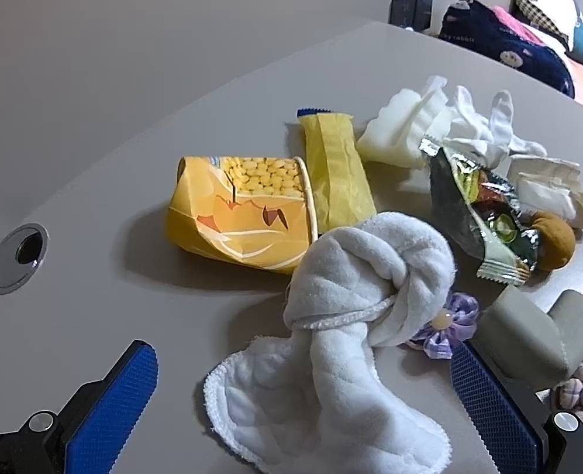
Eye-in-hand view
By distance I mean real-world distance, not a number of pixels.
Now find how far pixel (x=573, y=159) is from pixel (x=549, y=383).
26.7 centimetres
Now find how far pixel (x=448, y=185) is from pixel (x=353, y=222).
6.2 centimetres
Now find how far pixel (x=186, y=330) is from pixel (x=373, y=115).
24.3 centimetres
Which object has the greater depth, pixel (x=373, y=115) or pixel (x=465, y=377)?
Pixel (x=373, y=115)
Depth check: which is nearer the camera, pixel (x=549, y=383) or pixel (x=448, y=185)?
Pixel (x=549, y=383)
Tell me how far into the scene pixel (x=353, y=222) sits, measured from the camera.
20.3 centimetres
